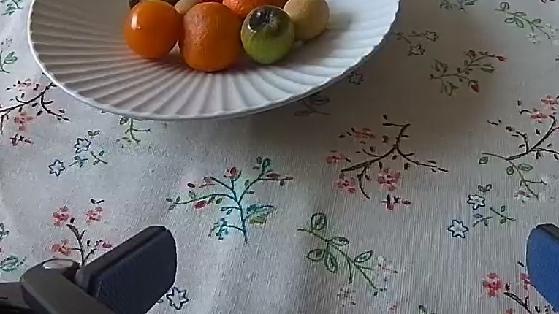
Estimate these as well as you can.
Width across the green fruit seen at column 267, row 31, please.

2.6 cm.

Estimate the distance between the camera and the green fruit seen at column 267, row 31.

25.9 cm.

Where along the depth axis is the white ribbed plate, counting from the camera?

29.2 cm.

